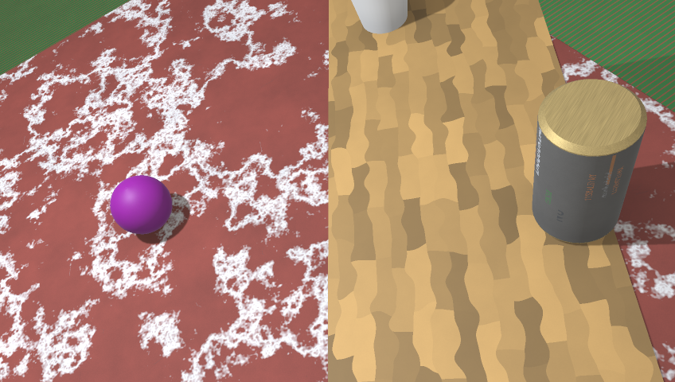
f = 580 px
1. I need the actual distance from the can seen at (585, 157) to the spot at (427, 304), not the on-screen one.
~0.168 meters.
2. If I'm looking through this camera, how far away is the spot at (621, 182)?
~0.393 meters.
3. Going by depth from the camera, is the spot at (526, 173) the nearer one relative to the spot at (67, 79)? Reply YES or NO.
YES.
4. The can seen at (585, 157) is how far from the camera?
~0.365 meters.
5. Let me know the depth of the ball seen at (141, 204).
~0.527 meters.
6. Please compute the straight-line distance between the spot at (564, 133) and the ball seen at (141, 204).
~0.365 meters.
